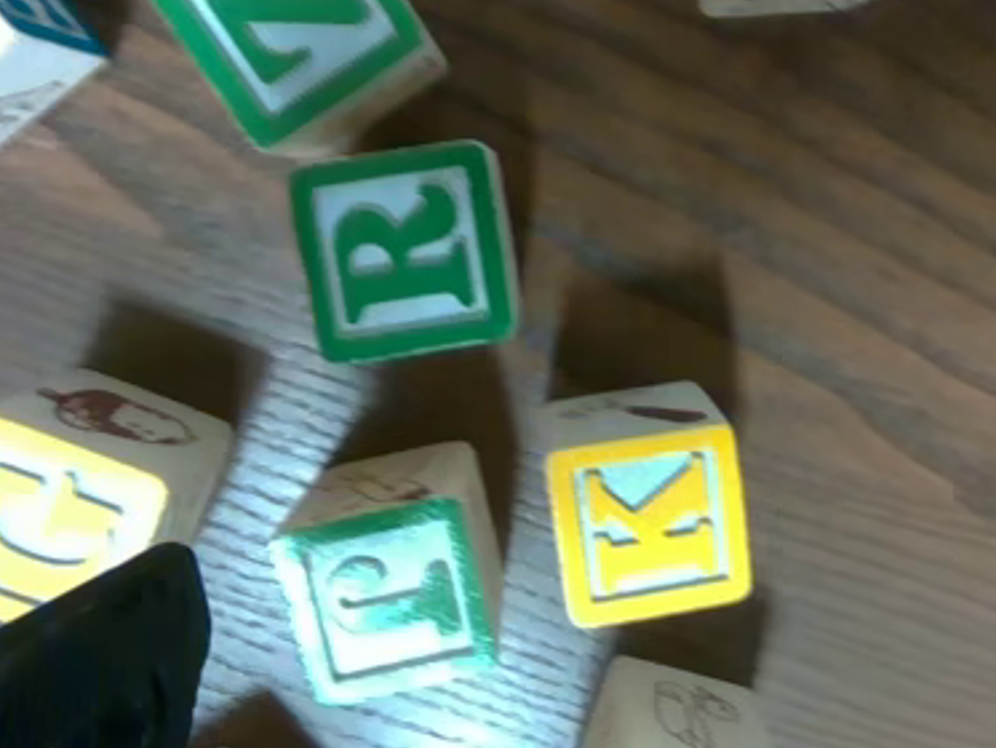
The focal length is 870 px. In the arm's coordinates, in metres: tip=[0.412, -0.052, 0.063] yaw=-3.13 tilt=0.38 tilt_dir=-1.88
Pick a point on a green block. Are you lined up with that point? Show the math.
Green block: pixel (401, 215)
Going straight down, the gripper lands at: (579, 484)
Error right in the picture ≈ -0.027 m
Error up in the picture ≈ 0.041 m
Picture right, in the arm's axes = (cos(yaw), sin(yaw)) = (cos(-3.13), sin(-3.13)) = (-1.000, -0.012)
Picture up, in the arm's axes = (-sin(yaw), cos(yaw)) = (0.012, -1.000)
Move = error right × picture right + error up × picture up = -0.027 × (-1.000, -0.012) + 0.041 × (0.012, -1.000) = (0.027, -0.041) m
New position = tip + move = (0.412, -0.052) + (0.027, -0.041) = (0.439, -0.093) m
Distance to move = √(0.027² + (-0.041)²) = 0.049 m
Lined up (within 0.02 m)? 0.049 ≥ 0.02, so no
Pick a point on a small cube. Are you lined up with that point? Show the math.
Small cube: pixel (644, 474)
Going straight down, the gripper lands at: (579, 484)
Error right in the picture ≈ 0.010 m
Error up in the picture ≈ 0.001 m
Picture right, in the arm's axes = (cos(yaw), sin(yaw)) = (cos(-3.13), sin(-3.13)) = (-1.000, -0.012)
Picture up, in the arm's axes = (-sin(yaw), cos(yaw)) = (0.012, -1.000)
Move = error right × picture right + error up × picture up = 0.010 × (-1.000, -0.012) + 0.001 × (0.012, -1.000) = (-0.010, -0.001) m
New position = tip + move = (0.412, -0.052) + (-0.010, -0.001) = (0.402, -0.053) m
Distance to move = √((-0.010)² + (-0.001)²) = 0.010 m
Lined up (within 0.02 m)? 0.010 < 0.02, so yes
